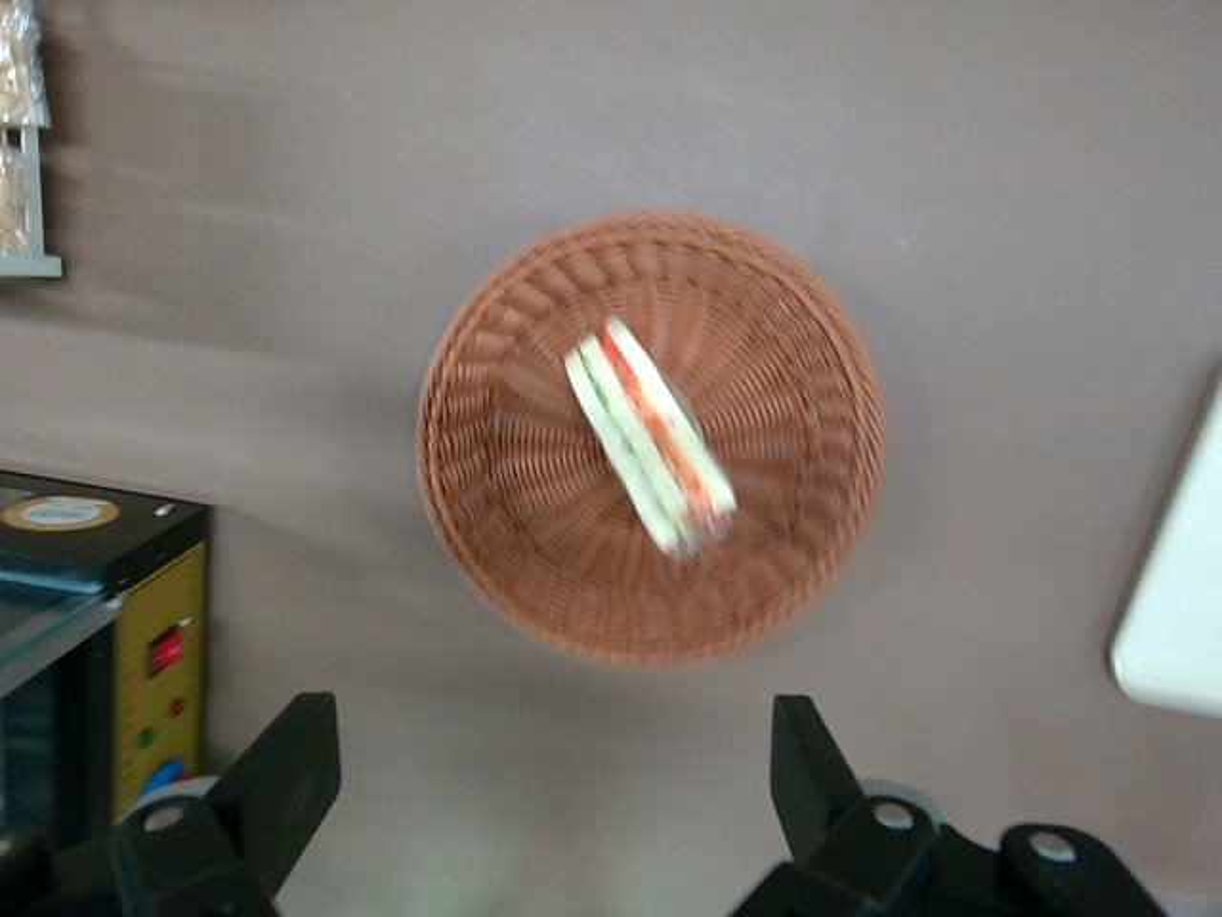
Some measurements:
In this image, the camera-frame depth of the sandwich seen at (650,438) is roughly 42.1 cm.
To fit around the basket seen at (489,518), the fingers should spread 28.8 cm.
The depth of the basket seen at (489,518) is 50.9 cm.
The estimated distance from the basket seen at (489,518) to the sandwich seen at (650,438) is 14.7 cm.
